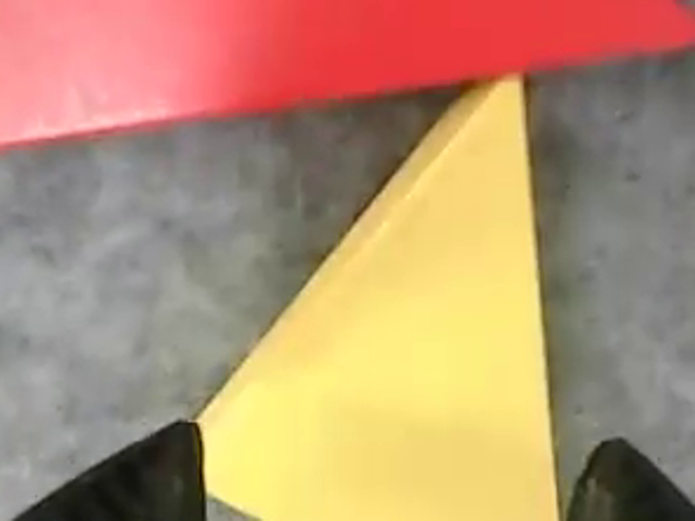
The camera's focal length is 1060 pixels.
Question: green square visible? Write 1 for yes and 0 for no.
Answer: 0

